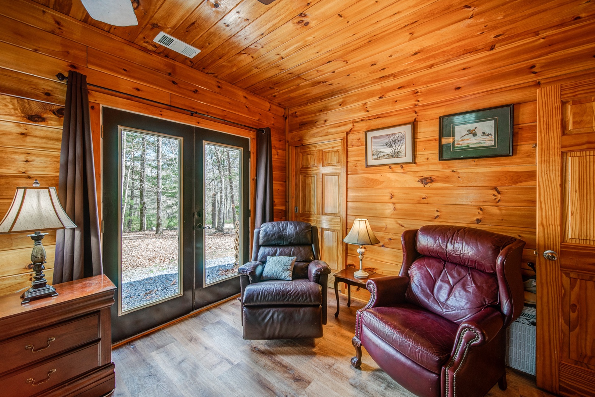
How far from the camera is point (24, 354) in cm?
137

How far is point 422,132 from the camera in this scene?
8.69 feet

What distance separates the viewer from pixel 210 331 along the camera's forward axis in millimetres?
2389

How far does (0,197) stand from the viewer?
168cm

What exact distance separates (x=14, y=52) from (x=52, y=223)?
4.46 ft

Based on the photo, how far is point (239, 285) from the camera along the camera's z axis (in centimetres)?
323

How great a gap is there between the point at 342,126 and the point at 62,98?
2872mm

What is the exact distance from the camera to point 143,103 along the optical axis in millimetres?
2361

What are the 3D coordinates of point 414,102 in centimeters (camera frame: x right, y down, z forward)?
(131, -108, 269)

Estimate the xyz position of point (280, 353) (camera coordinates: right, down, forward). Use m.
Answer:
(-0.15, 1.34, 2.08)

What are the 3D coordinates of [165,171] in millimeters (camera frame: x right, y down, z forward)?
(-1396, -286, 2525)

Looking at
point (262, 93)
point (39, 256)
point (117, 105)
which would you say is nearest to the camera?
point (39, 256)

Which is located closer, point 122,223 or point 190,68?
point 122,223

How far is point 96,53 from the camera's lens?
2.08 m

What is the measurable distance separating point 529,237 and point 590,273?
1.57ft

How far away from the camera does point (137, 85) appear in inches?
91.4

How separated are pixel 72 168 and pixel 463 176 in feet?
11.3

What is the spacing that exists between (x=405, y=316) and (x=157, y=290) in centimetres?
237

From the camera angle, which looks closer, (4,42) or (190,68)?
(4,42)

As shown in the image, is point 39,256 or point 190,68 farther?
point 190,68

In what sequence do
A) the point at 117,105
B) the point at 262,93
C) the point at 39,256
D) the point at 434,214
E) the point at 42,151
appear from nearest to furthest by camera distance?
the point at 39,256
the point at 42,151
the point at 117,105
the point at 434,214
the point at 262,93

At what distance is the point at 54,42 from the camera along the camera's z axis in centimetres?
188

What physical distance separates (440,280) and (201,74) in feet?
10.7
